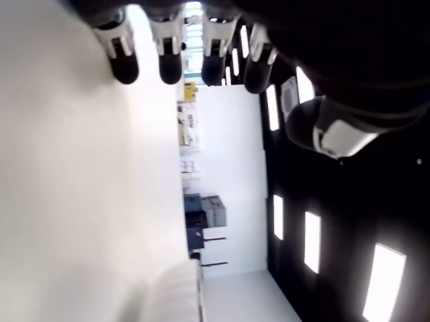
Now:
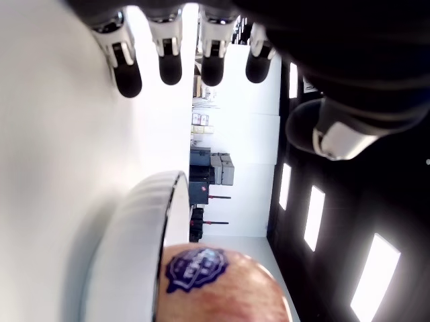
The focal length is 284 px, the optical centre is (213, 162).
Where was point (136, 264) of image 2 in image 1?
out of view
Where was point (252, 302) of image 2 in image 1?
out of view
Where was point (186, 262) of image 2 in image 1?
out of view
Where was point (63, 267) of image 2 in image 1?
out of view
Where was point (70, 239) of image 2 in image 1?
out of view
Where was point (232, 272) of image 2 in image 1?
out of view
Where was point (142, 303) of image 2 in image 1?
out of view
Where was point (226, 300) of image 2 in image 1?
out of view
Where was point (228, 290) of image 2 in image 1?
out of view
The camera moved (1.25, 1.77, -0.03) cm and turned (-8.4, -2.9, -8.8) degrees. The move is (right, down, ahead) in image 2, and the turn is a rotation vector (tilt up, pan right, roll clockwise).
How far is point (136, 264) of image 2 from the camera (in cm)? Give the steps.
Same point in image 1: out of view, so can't triangulate
Depth by eye ~ 7.2 cm
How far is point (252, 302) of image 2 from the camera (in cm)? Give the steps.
Same point in image 1: out of view, so can't triangulate
Depth by eye ~ 7.0 cm
